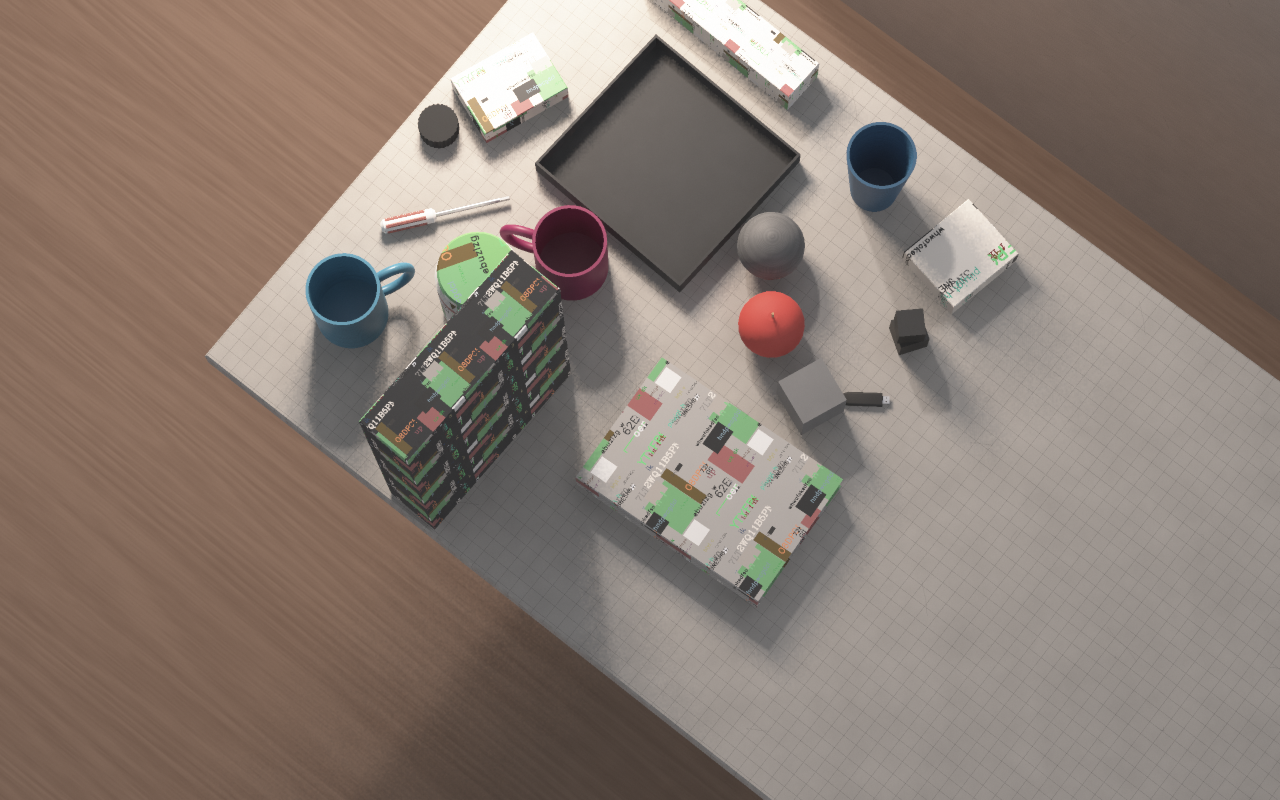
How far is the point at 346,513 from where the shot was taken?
3420 millimetres

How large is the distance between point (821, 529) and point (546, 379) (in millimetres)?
305

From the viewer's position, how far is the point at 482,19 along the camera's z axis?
3567 millimetres

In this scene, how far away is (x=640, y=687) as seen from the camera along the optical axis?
2.75 metres

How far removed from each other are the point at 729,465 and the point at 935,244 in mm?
303

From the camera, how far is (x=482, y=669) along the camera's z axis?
3.37 metres

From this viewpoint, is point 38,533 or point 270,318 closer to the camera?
point 270,318

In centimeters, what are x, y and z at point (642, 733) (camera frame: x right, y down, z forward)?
(0.3, 39.0, 335.5)

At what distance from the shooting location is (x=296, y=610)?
3.39m

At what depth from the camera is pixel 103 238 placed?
11.496ft

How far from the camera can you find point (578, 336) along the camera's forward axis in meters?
2.83

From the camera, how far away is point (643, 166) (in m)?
2.87

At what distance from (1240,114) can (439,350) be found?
3.310ft

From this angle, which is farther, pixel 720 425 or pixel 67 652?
pixel 67 652

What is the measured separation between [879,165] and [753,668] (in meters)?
0.52

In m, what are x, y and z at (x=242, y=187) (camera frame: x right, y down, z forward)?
(-0.487, -0.261, 3.518)

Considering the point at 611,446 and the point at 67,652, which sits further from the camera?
the point at 67,652
